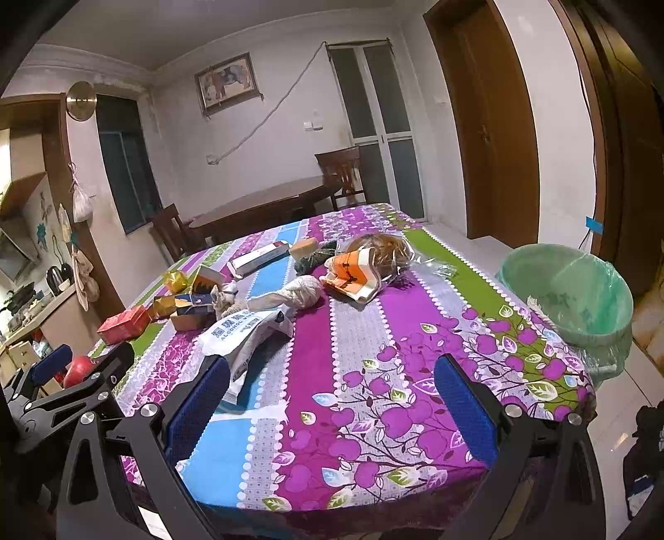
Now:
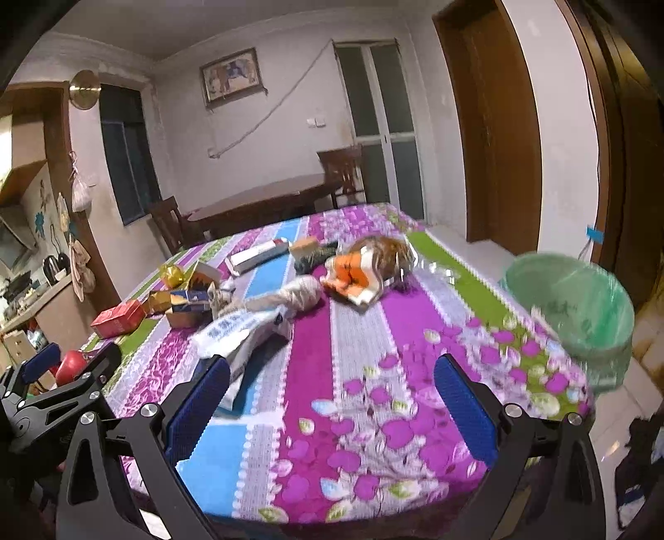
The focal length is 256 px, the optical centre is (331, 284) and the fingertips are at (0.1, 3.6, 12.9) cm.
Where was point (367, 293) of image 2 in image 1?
[366, 289]
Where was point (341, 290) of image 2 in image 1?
[340, 288]
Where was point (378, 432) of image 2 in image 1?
[377, 421]
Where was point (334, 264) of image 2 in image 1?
[333, 263]
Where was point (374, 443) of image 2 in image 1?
[374, 432]
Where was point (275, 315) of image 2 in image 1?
[276, 314]
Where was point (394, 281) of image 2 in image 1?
[391, 277]
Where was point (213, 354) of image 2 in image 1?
[214, 354]
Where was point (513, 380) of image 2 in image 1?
[509, 369]
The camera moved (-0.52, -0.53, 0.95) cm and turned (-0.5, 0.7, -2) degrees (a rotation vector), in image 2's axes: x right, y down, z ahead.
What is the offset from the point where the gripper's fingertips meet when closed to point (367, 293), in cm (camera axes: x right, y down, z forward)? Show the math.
Same point in image 1: (366, 289)
Lens distortion: small
Without the rotation = (366, 289) rotated by (0.5, -0.7, 2) degrees = (363, 288)
Parallax in y = 288 - 293 = -5 px, too small to triangulate
Depth ≈ 31.2 cm
Right of the camera = (x - centre x) · depth / focal length = (367 - 331) · 31.2 / 256 = 4.4 cm
Down from the camera = (y - centre y) · depth / focal length = (293 - 284) · 31.2 / 256 = 1.1 cm
Offset = (right, down, depth) - fingertips = (4.4, 1.1, 31.2) - (0.1, 3.6, 12.9) = (4.3, -2.5, 18.3) cm
If I closed now, would that point be between the fingertips? no
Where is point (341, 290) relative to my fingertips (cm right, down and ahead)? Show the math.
Same point in image 1: (340, 288)
Lens distortion: small
Without the rotation = (340, 288) rotated by (0.5, -0.7, 2) degrees = (337, 286)
Parallax in x = 337 - 341 = -4 px, too small to triangulate
Depth ≈ 32.5 cm
Right of the camera ≈ 1.4 cm
Down from the camera ≈ 0.9 cm
Offset = (right, down, depth) - fingertips = (1.4, 0.9, 32.5) - (0.1, 3.6, 12.9) = (1.3, -2.7, 19.6) cm
If I closed now, would that point be between the fingertips? no
